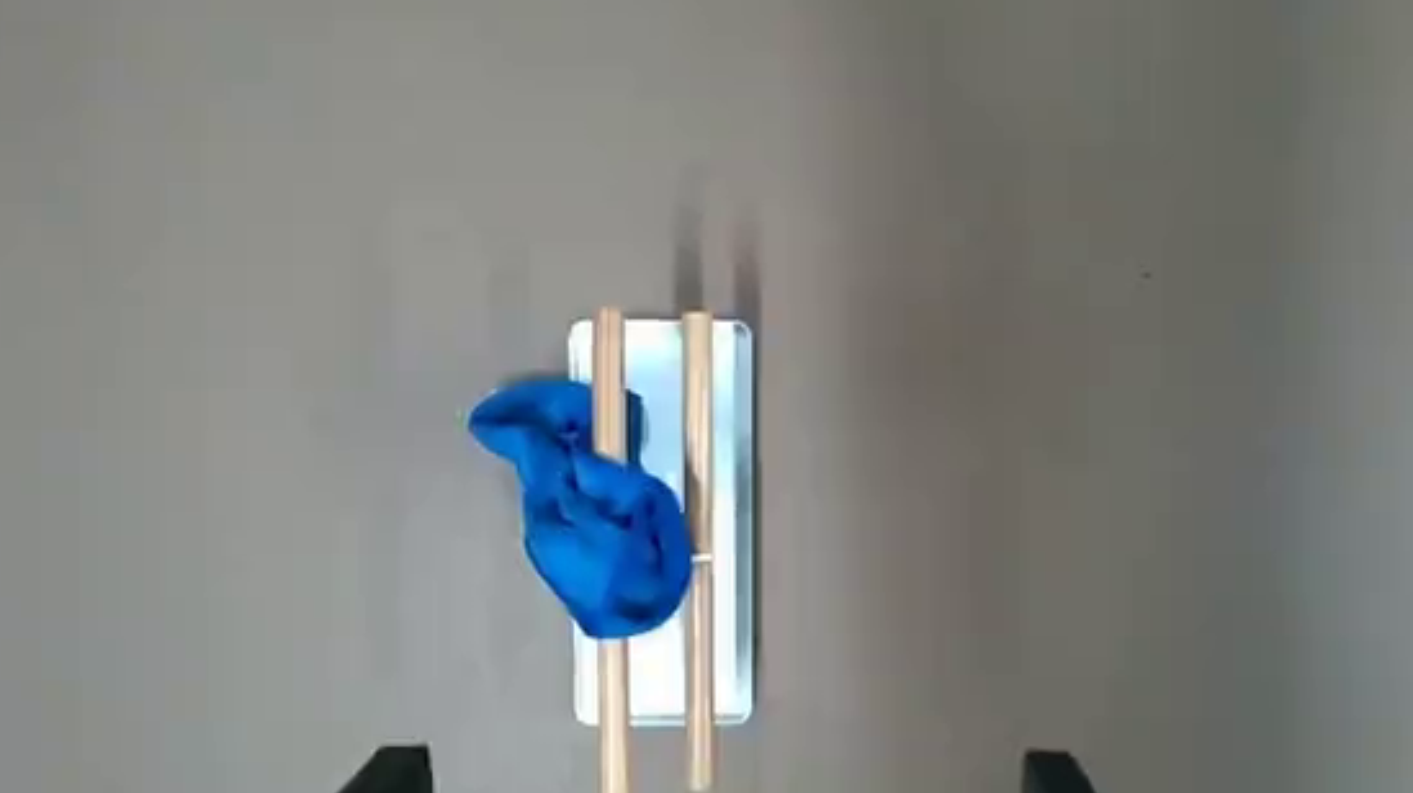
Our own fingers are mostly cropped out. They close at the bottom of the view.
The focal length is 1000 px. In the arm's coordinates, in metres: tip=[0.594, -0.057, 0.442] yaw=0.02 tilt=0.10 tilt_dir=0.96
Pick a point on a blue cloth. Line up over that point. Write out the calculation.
Blue cloth: at (608, 541)
Going straight down, the gripper lands at: (742, 493)
Offset right in the image ~ -0.059 m
Offset up in the image ~ -0.006 m
Image right, in the arm's axes = (cos(yaw), sin(yaw)) = (cos(0.02), sin(0.02)) = (1.000, 0.020)
Image up, in the arm's axes = (-sin(yaw), cos(yaw)) = (-0.020, 1.000)
Move = offset right * image right + offset up * image up = -0.059 * (1.000, 0.020) + (-0.006) * (-0.020, 1.000) = (-0.059, -0.007) m
New position = tip + move = (0.594, -0.057) + (-0.059, -0.007) = (0.535, -0.064) m
Distance to move = sqrt((-0.059)**2 + (-0.007)**2) = 0.059 m
Lined up before moving (within 0.02 m)? 0.059 >= 0.02, so no
